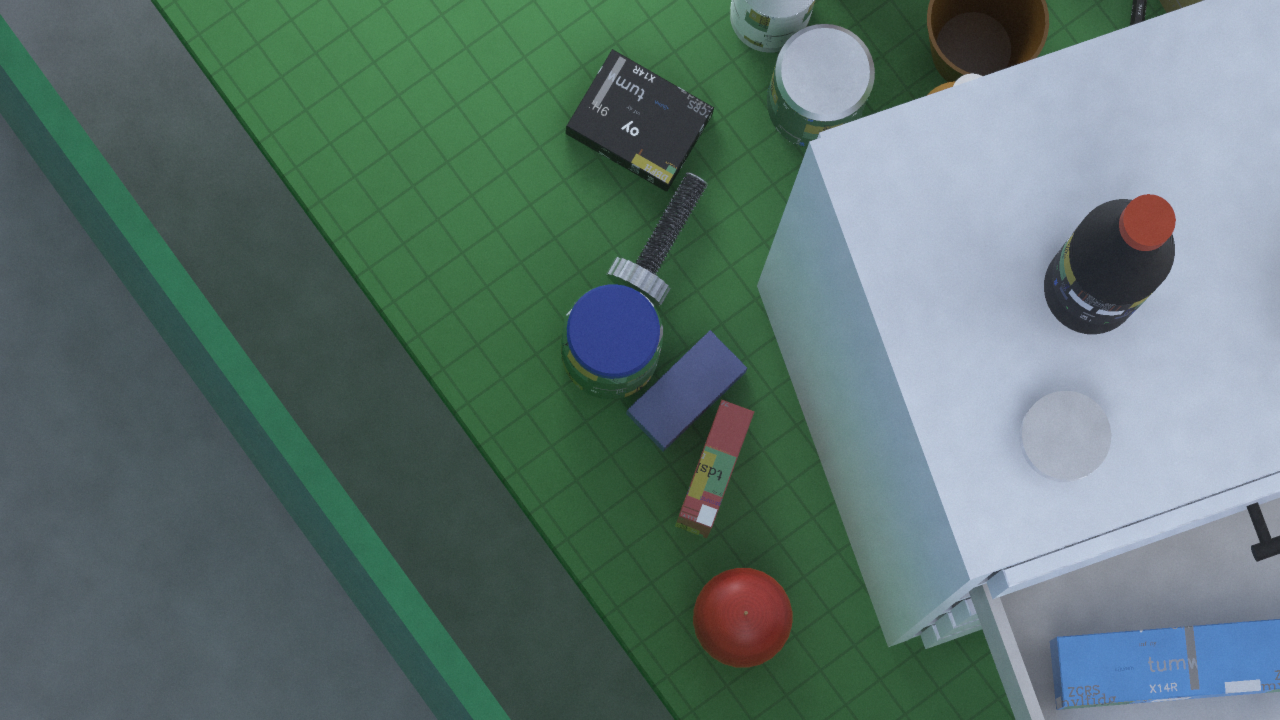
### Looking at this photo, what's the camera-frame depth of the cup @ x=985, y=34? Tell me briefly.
Estimated at 3.08 m.

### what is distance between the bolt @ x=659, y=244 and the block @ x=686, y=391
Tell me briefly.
The distance is about 0.11 m.

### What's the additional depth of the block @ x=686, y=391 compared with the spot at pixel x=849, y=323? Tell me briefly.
About 0.40 m.

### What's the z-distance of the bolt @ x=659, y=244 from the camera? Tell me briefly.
Close to 3.01 m.

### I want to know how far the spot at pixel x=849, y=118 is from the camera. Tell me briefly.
Around 2.97 m.

